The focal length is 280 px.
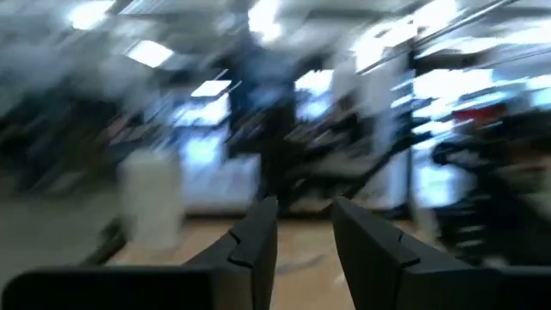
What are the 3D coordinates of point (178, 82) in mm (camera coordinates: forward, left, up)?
(3581, 1276, 971)

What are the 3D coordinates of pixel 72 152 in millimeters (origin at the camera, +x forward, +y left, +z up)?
(3738, 2774, 66)

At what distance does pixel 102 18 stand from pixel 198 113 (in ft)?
5.624

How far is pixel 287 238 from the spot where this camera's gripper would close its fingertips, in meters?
0.565

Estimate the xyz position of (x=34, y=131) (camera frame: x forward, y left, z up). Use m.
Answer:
(3.690, 3.247, 0.352)

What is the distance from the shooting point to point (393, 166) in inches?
30.89

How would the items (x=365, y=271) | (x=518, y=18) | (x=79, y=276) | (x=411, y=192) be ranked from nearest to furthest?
1. (x=79, y=276)
2. (x=365, y=271)
3. (x=411, y=192)
4. (x=518, y=18)

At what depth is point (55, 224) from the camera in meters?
2.745

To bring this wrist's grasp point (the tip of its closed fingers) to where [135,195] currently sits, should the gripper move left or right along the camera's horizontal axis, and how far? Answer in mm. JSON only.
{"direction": "left", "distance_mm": 305}

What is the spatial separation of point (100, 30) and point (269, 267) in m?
4.465

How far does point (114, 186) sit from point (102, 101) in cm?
115.4

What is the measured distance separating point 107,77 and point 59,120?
88.1 centimetres

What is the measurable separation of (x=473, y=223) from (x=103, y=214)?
333.0 centimetres

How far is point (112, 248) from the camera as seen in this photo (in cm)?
59.1

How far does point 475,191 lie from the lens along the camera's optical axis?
32.76 inches

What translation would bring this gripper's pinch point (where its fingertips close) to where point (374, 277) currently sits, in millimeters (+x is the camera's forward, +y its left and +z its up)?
(-39, -15, -11)

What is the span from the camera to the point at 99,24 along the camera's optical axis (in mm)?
3534

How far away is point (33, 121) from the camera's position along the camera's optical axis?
3.678 m

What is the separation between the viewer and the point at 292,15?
2.775 meters

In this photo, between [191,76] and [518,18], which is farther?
[191,76]

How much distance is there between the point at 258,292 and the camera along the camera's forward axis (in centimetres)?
6.6

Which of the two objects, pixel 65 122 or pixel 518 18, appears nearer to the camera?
pixel 518 18

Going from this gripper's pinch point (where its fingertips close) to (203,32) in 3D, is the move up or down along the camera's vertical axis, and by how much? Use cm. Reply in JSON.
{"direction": "up", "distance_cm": 159.1}

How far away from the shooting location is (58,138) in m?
3.716

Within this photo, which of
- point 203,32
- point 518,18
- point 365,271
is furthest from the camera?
point 203,32

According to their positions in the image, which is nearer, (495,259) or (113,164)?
(495,259)

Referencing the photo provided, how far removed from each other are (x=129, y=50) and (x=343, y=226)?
4221 mm
